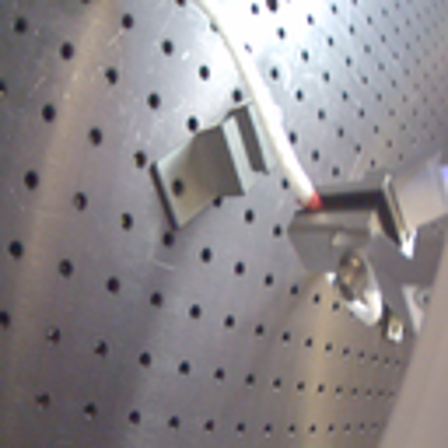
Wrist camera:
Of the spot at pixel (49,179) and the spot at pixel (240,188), the spot at pixel (49,179) is lower.
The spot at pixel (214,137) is 1.9cm above the table.
